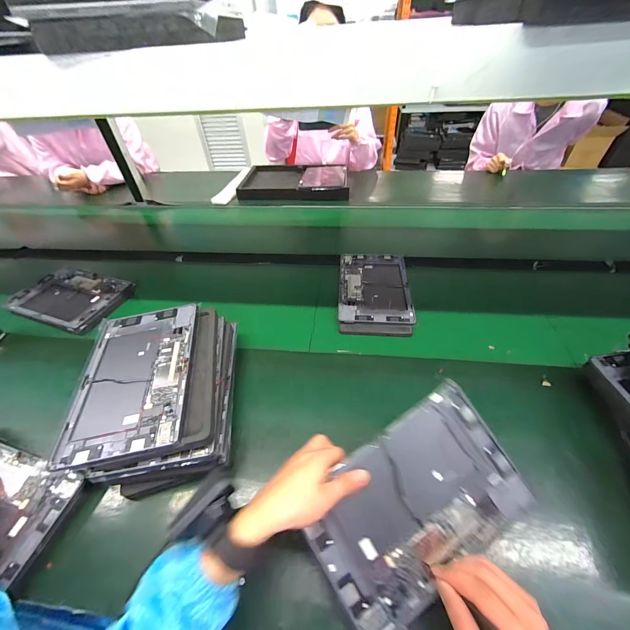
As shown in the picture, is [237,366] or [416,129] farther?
[416,129]

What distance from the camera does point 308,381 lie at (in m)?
0.548

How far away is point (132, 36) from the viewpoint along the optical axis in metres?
0.255

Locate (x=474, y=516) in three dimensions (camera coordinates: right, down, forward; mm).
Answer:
(189, 237, 337)

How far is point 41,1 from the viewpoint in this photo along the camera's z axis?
248mm

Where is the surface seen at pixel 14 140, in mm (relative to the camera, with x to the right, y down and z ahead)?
(-1865, -1082, 1771)

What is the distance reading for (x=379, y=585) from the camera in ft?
1.015

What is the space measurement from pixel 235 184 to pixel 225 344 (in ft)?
2.578

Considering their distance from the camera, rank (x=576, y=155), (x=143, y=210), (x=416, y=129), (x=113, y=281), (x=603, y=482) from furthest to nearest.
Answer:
(x=416, y=129) > (x=576, y=155) > (x=143, y=210) > (x=113, y=281) > (x=603, y=482)

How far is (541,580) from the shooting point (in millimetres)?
330

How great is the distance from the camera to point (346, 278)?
2.318 feet

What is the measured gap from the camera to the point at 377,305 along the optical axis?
632mm

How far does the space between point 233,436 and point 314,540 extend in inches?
7.94

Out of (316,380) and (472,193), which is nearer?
(316,380)

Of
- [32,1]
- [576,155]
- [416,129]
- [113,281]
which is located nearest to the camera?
[32,1]

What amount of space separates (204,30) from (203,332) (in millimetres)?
375

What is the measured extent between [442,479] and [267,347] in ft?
1.177

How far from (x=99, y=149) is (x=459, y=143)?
6.685 ft

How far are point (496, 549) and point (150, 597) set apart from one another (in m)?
0.384

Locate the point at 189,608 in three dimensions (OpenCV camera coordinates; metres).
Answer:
(-0.110, 0.259, 0.252)

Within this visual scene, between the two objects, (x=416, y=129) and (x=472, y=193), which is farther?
(x=416, y=129)

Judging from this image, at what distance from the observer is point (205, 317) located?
19.92 inches

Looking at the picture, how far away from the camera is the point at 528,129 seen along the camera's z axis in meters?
1.020
